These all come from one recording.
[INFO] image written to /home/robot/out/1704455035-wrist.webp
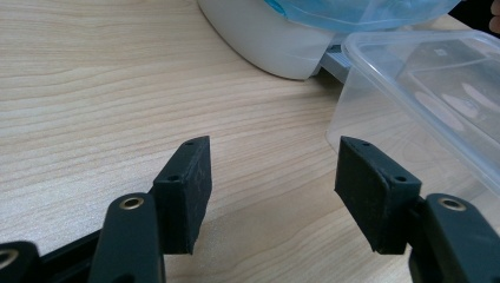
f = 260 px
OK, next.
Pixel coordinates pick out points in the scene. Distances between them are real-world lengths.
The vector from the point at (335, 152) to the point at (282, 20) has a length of 93 millimeters.
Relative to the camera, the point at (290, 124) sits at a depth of 172 millimeters.
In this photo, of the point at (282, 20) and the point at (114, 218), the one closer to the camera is the point at (114, 218).
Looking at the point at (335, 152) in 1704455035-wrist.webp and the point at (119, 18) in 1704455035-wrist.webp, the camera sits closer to the point at (335, 152) in 1704455035-wrist.webp.
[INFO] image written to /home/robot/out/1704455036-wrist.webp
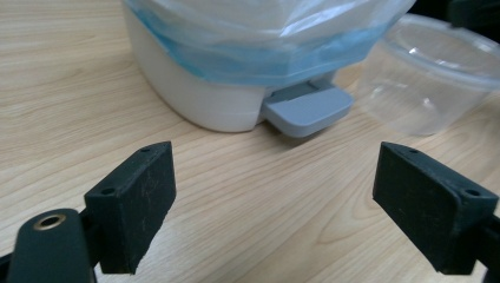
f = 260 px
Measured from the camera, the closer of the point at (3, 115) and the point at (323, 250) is the point at (323, 250).
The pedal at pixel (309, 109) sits 179 millimeters from the camera.
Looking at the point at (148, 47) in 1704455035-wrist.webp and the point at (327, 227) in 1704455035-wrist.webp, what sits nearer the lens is the point at (327, 227) in 1704455035-wrist.webp.
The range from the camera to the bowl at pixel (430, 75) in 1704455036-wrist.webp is 179 millimeters.
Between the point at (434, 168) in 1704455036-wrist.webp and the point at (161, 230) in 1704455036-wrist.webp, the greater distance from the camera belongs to the point at (161, 230) in 1704455036-wrist.webp.
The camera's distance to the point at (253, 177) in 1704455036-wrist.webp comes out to 169 millimeters.
